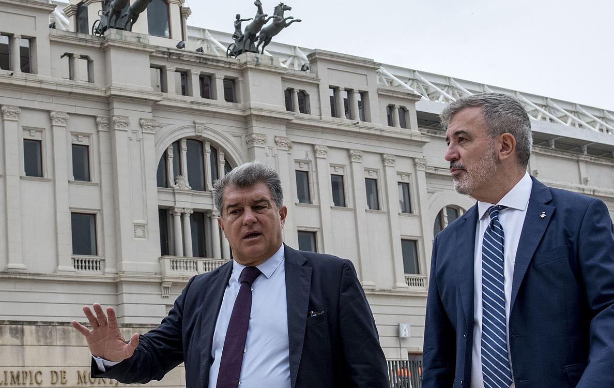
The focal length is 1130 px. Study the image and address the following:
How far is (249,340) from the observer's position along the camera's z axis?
5.33m

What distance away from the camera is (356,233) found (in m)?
50.8

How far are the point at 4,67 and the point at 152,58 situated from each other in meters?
6.45

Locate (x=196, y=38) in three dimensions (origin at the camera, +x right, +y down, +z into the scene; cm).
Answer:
(-630, -889, 6442)

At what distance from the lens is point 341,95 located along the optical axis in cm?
5239

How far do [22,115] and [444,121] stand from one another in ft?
126

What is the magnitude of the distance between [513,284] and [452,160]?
2.52 ft

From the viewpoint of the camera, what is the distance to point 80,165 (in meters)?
43.6

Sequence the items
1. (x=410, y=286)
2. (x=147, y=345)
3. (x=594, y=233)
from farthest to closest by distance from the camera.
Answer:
1. (x=410, y=286)
2. (x=147, y=345)
3. (x=594, y=233)

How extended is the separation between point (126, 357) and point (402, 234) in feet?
156

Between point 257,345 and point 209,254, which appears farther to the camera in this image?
point 209,254

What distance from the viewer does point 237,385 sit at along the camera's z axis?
17.1ft

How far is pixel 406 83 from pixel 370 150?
19780 mm

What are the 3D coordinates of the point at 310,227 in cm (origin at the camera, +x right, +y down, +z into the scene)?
(17, 145, 4925)

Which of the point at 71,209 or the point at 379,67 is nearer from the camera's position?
the point at 71,209

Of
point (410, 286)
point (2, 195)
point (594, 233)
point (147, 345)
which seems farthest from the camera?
point (410, 286)

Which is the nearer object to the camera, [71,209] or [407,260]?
[71,209]

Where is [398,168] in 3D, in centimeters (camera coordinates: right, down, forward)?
(432, -118, 5355)

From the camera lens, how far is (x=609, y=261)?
4.81m

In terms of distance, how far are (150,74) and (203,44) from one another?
1842cm

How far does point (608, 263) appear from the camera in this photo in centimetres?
480

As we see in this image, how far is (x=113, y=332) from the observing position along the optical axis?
5.42 meters

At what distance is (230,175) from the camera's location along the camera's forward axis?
5529mm
